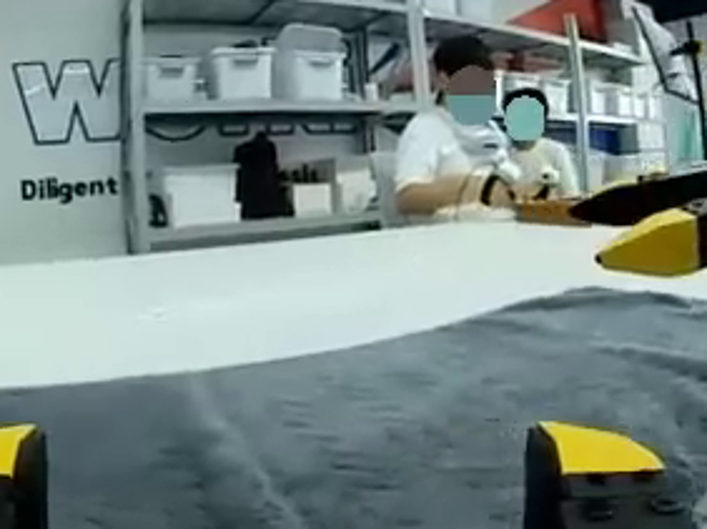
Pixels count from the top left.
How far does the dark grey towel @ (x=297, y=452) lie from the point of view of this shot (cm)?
Around 29.0cm
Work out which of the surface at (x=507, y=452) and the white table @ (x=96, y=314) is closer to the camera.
The surface at (x=507, y=452)
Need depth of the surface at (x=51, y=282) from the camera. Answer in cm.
Around 81.4cm
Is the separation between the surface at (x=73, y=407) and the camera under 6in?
No
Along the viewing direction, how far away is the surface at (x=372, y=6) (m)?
Around 2.657m
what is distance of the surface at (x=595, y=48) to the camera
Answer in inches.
Around 144.1in
